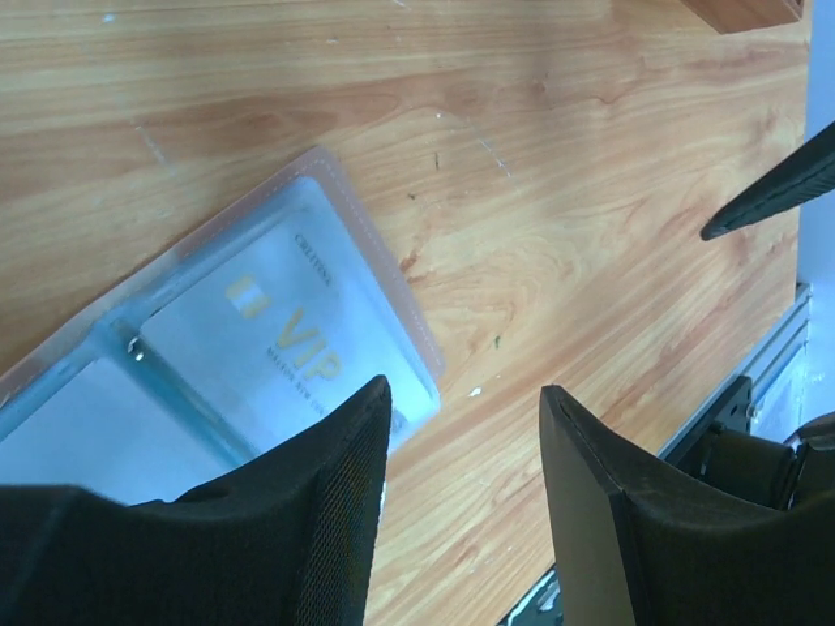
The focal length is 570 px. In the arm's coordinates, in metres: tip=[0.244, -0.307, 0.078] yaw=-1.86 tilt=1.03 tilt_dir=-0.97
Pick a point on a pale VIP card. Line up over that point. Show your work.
Pale VIP card: pixel (277, 335)
Going straight down, the gripper lands at: (355, 357)
Offset right in the image ~ -0.027 m
Offset up in the image ~ 0.010 m
Image right, in the arm's axes = (cos(yaw), sin(yaw)) = (cos(-1.86), sin(-1.86)) = (-0.285, -0.958)
Image up, in the arm's axes = (-sin(yaw), cos(yaw)) = (0.958, -0.285)
Move = offset right * image right + offset up * image up = -0.027 * (-0.285, -0.958) + 0.010 * (0.958, -0.285) = (0.017, 0.023) m
New position = tip + move = (0.244, -0.307) + (0.017, 0.023) = (0.261, -0.284) m
Distance to move = sqrt(0.017**2 + 0.023**2) = 0.029 m
Lined up before the move (within 0.02 m)? 0.029 >= 0.02, so no
